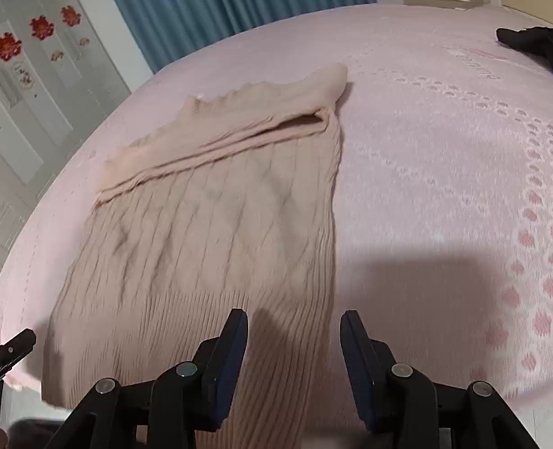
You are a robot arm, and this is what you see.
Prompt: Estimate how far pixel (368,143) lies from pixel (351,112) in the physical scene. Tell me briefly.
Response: Around 74 mm.

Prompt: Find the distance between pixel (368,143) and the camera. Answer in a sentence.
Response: It's roughly 256 mm from the lens.

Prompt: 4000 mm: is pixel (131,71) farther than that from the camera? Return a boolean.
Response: false

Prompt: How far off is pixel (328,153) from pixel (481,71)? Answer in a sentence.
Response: They're about 350 mm apart.

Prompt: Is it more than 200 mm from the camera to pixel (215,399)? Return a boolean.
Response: false

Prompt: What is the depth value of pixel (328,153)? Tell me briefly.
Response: Looks like 253 mm.

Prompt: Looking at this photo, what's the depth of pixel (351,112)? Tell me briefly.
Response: Estimated at 306 mm.

